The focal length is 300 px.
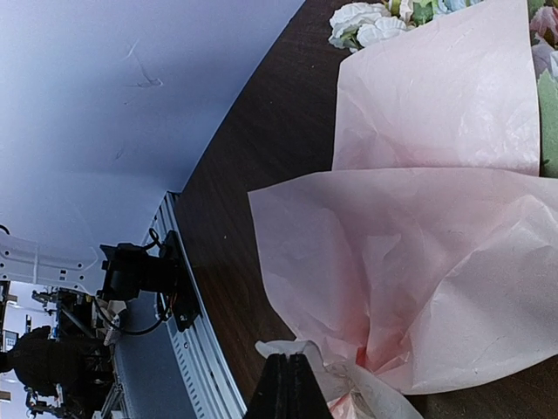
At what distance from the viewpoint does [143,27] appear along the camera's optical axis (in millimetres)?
413

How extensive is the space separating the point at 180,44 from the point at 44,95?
276mm

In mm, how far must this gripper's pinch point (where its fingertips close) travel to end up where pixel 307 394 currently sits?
27

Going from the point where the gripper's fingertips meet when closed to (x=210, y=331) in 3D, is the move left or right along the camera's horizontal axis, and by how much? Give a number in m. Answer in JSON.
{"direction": "left", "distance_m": 0.108}

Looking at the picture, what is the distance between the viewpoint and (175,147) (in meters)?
0.583

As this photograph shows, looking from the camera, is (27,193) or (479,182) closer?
(479,182)

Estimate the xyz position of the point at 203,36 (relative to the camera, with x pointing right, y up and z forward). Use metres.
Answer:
(-0.146, 0.315, 0.469)

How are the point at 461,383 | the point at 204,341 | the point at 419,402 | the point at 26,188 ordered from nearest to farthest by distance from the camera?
the point at 461,383 → the point at 419,402 → the point at 204,341 → the point at 26,188

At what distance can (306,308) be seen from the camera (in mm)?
214

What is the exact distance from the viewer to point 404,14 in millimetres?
237

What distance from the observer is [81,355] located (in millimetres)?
2195

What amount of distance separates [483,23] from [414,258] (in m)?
0.142

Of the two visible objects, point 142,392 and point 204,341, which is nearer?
point 204,341

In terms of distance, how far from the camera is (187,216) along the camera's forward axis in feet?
1.760

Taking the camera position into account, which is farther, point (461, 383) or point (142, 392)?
point (142, 392)

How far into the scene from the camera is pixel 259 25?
0.495m

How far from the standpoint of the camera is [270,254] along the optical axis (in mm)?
233

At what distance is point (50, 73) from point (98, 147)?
7.20 inches

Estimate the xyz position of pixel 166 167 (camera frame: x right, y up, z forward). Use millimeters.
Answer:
(-250, 87, 600)

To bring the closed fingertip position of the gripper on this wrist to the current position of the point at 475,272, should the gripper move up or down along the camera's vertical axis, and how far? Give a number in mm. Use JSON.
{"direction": "up", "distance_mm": 23}

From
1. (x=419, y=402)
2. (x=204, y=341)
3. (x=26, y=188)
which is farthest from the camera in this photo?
(x=26, y=188)

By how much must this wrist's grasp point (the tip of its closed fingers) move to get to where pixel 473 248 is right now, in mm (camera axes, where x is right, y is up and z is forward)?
(92, 35, 32)

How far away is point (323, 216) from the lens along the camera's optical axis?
22.6 cm

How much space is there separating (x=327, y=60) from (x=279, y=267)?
0.288m

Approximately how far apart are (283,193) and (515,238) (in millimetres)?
173

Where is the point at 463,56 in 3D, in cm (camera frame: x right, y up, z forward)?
(9.3, 7.8, 12.0)

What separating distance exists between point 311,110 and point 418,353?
1.006ft
